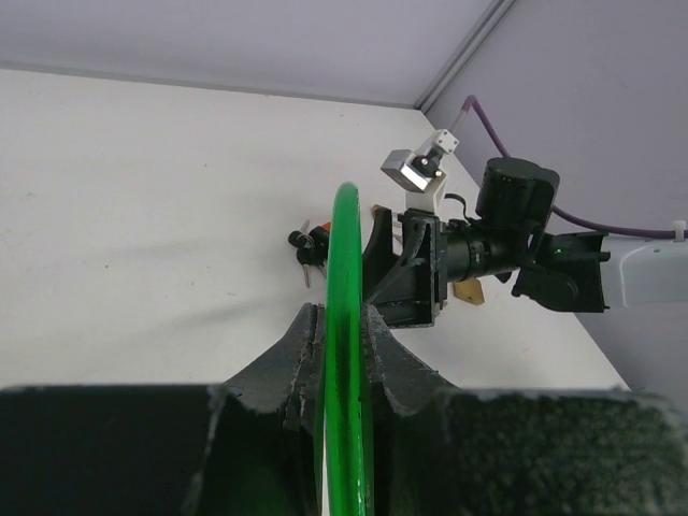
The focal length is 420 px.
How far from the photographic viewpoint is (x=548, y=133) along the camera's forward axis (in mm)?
790

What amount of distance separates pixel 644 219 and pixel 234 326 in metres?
0.692

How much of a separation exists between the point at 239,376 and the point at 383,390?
1.17 inches

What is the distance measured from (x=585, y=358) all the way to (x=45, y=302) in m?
0.754

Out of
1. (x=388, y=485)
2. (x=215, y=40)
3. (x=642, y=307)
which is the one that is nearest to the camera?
(x=388, y=485)

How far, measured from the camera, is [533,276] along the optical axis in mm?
398

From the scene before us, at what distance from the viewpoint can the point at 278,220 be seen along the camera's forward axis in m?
0.532

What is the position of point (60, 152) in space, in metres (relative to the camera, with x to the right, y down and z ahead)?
(-0.295, -0.114, 0.433)

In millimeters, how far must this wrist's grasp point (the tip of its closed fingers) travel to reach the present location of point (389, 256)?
288

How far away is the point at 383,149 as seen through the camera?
2.486 feet

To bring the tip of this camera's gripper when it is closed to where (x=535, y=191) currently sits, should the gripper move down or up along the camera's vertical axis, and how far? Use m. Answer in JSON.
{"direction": "up", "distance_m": 0.080}

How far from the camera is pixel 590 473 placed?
0.030 m

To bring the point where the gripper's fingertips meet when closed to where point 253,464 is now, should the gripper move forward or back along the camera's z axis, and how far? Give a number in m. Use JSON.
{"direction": "back", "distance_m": 0.100}

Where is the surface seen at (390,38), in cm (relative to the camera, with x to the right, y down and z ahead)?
(8.3, -40.4, 75.4)

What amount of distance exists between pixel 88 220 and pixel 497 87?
775 millimetres

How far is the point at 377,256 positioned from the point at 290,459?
0.373 meters

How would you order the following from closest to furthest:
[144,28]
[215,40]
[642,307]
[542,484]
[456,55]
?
[542,484], [144,28], [215,40], [642,307], [456,55]

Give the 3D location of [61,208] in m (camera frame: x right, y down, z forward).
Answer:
(-0.271, -0.052, 0.400)

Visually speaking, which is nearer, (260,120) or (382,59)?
(260,120)

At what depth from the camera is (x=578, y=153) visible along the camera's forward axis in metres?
0.759

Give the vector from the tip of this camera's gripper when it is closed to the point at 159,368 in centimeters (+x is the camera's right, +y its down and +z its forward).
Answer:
(-16.0, 7.4, 21.3)

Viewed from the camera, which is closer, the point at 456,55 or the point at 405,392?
the point at 405,392

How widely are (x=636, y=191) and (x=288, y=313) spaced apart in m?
0.633

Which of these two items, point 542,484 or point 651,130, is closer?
point 542,484

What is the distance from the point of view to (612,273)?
0.368 meters

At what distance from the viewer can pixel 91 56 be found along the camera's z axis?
20.64 inches

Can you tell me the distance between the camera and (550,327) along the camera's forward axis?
0.704m
